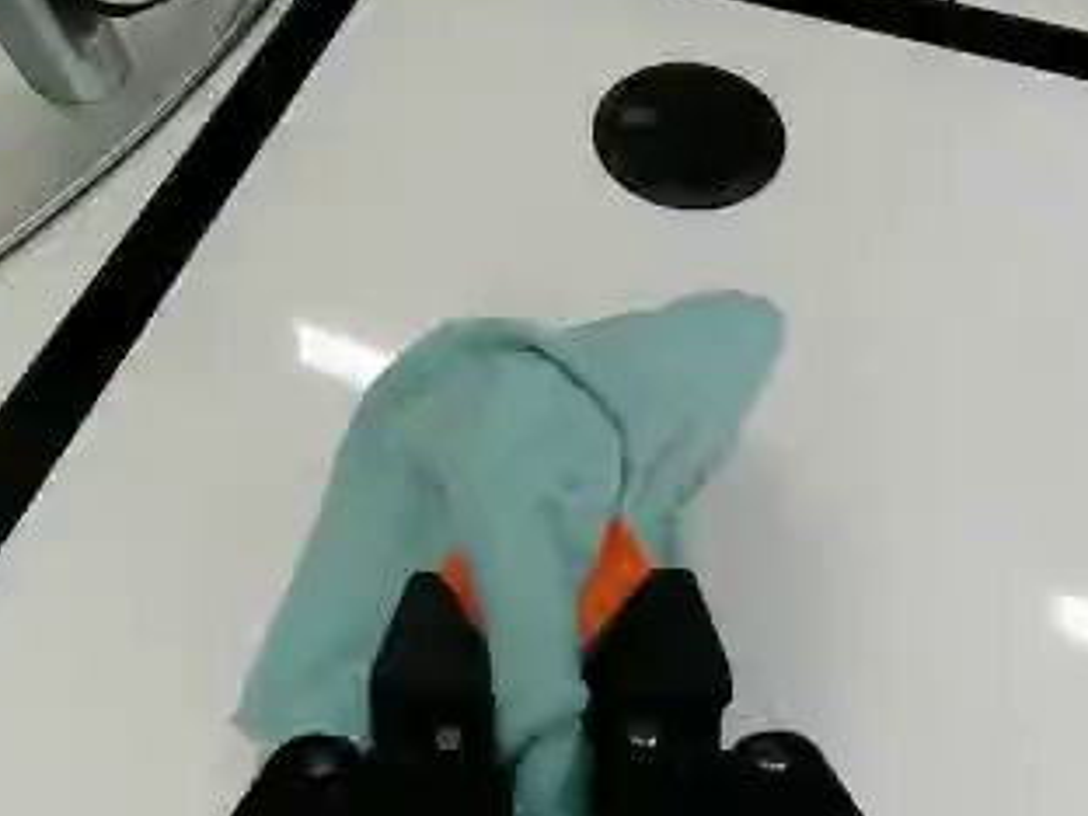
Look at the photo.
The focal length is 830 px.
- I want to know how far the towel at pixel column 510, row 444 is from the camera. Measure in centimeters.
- About 14.7 centimeters.
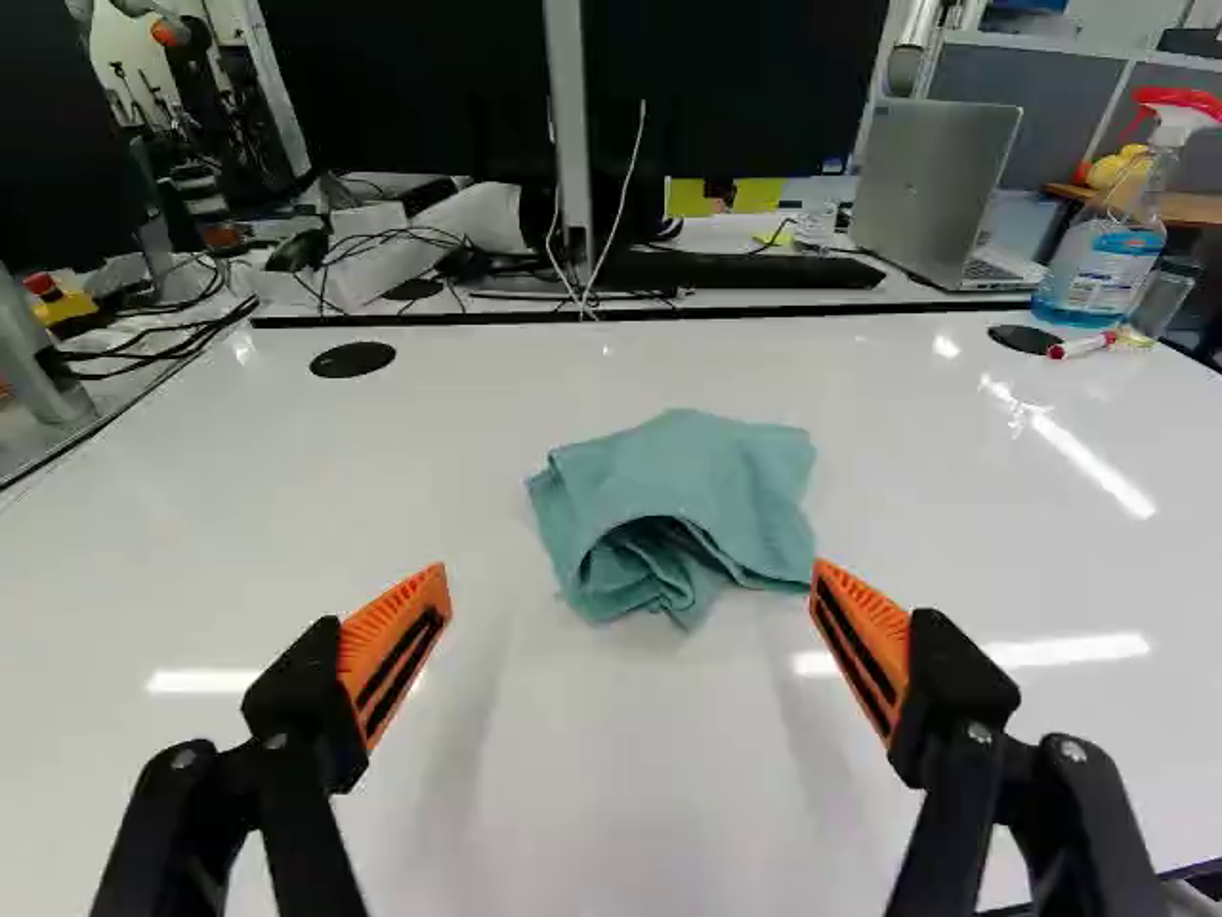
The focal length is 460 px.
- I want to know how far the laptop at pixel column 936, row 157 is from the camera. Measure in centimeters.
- About 65.4 centimeters.
